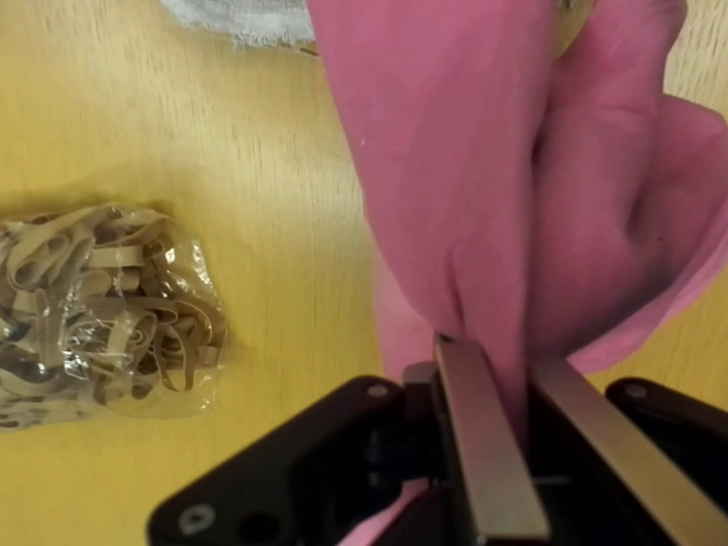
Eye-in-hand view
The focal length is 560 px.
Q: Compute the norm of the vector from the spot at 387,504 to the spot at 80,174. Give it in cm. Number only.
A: 36
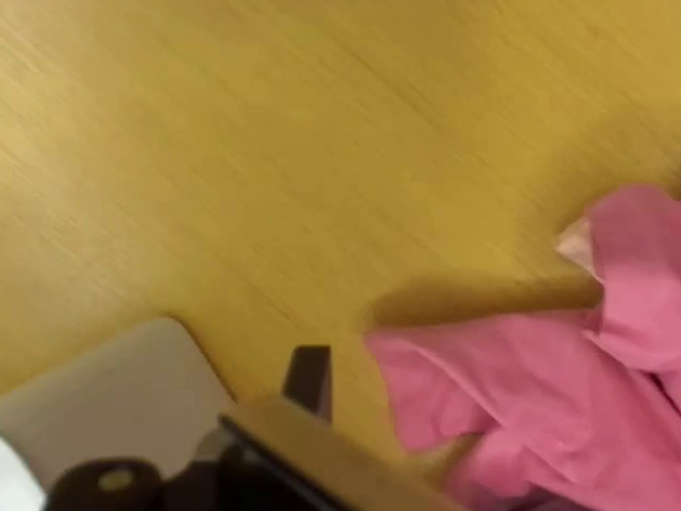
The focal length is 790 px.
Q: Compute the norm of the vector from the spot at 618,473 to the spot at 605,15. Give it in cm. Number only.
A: 21
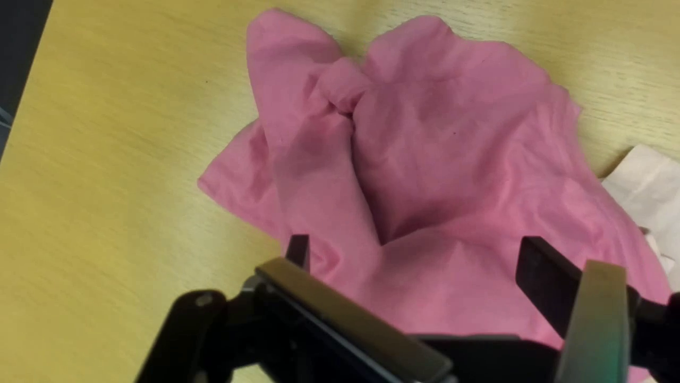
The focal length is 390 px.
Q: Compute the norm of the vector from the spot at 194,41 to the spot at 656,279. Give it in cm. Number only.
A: 39
